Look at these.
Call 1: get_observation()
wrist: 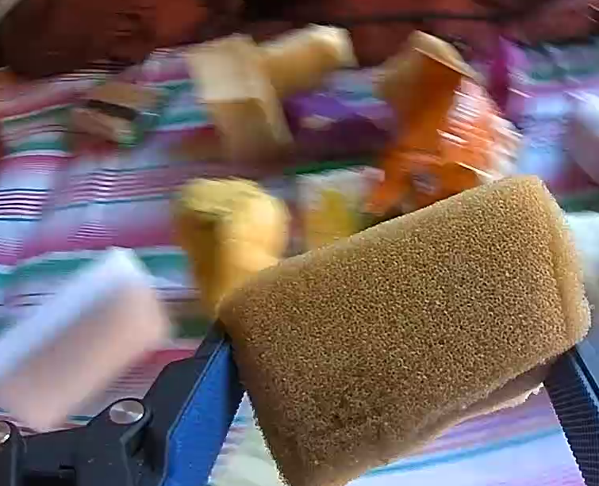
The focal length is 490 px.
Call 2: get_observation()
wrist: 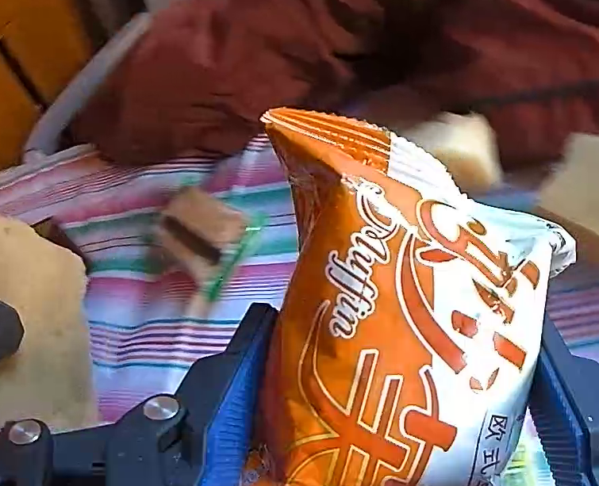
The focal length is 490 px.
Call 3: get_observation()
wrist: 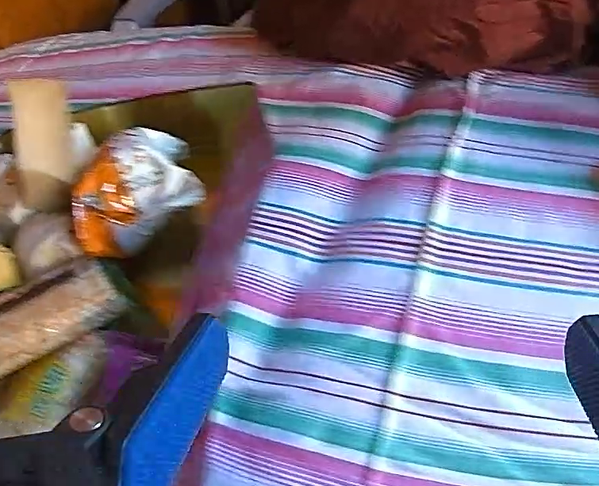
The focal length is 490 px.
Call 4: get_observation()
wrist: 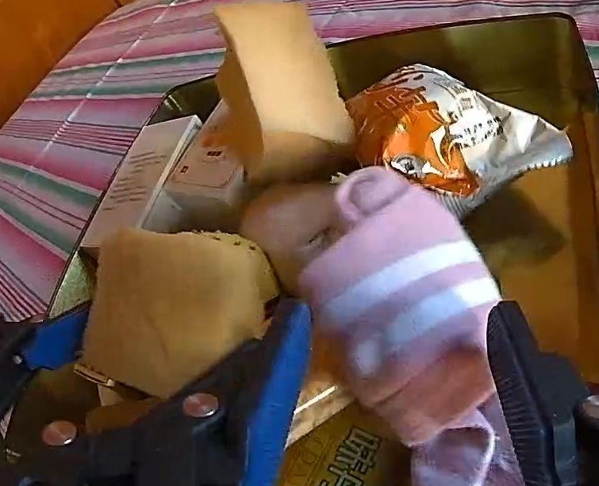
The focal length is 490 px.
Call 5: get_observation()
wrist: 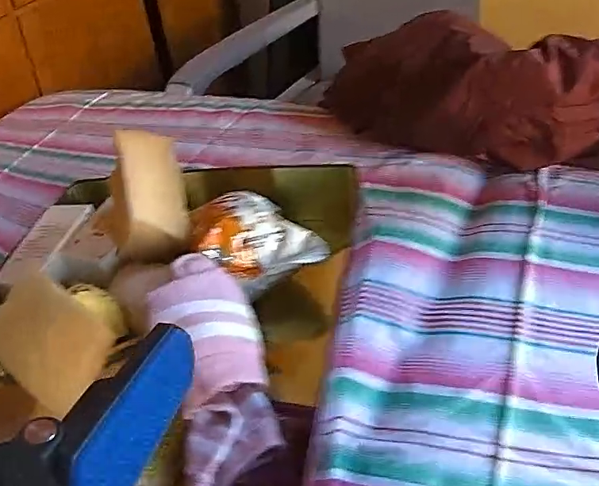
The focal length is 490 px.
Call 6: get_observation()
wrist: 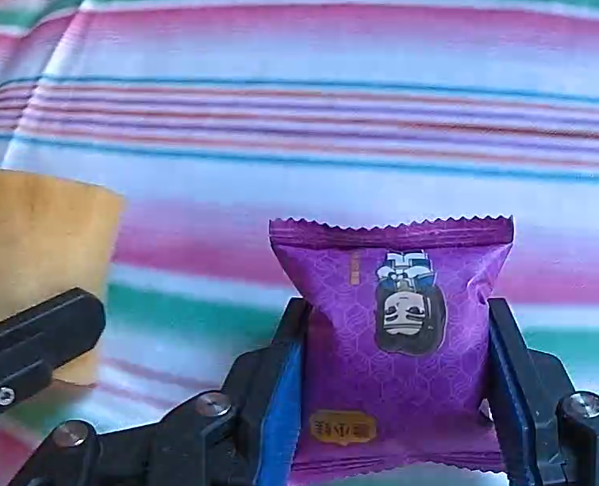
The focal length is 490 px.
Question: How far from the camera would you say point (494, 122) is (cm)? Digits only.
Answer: 14.1

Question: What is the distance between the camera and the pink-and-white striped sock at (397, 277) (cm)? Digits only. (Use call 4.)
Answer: 13.6

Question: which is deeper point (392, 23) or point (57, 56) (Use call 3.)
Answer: point (57, 56)

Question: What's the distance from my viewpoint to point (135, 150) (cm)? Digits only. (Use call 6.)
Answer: 16.8

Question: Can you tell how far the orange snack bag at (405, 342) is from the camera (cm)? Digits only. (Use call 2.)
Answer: 8.7

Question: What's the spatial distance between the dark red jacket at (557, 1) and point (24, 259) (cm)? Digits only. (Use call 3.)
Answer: 40.9

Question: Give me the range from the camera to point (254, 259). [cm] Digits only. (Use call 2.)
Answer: 30.5

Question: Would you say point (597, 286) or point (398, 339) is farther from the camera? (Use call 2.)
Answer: point (597, 286)

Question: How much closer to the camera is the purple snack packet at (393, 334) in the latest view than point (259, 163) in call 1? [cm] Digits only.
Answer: 22.1

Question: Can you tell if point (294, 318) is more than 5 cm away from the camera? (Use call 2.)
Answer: yes

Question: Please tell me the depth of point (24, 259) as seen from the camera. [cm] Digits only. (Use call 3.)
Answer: 27.8

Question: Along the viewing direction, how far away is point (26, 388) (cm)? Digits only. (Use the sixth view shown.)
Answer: 10.3

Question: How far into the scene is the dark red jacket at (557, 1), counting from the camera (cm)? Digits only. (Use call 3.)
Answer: 28.8

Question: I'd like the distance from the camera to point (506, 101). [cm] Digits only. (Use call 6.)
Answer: 14.3

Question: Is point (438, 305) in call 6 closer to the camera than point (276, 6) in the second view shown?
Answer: yes

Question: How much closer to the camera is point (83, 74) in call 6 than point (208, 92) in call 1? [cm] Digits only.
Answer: 10.2

